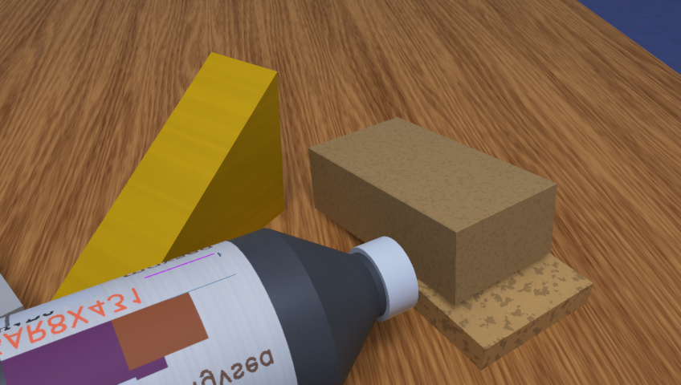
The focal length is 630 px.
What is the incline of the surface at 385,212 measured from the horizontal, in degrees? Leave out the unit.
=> 90
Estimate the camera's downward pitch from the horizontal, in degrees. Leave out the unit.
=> 35
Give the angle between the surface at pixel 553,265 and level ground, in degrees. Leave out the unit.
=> 0
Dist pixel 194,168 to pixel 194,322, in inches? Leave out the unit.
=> 4.3
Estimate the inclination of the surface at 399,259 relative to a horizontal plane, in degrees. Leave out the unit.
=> 26
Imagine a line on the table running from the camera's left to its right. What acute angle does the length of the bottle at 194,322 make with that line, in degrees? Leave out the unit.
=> 31
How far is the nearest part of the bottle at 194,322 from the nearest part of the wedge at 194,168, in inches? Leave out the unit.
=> 0.9
